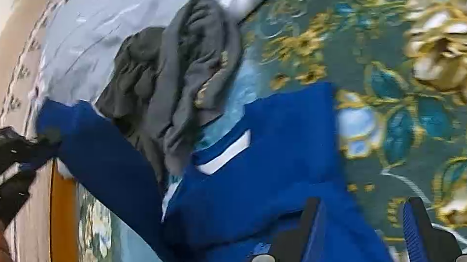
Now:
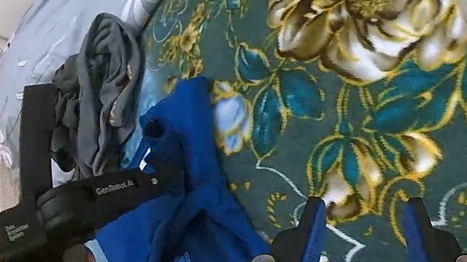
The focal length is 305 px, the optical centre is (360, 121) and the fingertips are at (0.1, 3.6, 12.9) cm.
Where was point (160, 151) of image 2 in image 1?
[266, 142]
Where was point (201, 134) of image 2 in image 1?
[320, 135]
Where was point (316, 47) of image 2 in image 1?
[453, 83]
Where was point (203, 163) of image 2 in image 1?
[318, 162]
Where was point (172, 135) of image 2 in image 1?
[283, 130]
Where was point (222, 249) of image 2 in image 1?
[332, 242]
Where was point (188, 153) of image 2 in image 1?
[301, 150]
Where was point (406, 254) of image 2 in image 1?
out of view
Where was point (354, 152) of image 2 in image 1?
out of view
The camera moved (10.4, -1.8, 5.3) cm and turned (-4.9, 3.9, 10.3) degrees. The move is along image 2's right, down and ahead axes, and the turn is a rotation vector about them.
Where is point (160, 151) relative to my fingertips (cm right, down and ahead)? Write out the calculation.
In image 1: (266, 142)
Lens distortion: too large to triangulate
Estimated depth: about 25.6 cm
Right of the camera: about -20.1 cm
Down from the camera: about 2.9 cm
Offset = (right, down, depth) - fingertips = (-20.1, 2.9, 25.6) - (0.1, 3.6, 12.9) = (-20.2, -0.7, 12.7) cm
Between the fingers? no
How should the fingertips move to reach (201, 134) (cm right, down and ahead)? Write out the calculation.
In image 1: (320, 135)
Lens distortion: too large to triangulate
Estimated depth: about 27.3 cm
Right of the camera: about -15.9 cm
Down from the camera: about 1.3 cm
Offset = (right, down, depth) - fingertips = (-15.9, 1.3, 27.3) - (0.1, 3.6, 12.9) = (-16.0, -2.3, 14.4) cm
Between the fingers? no
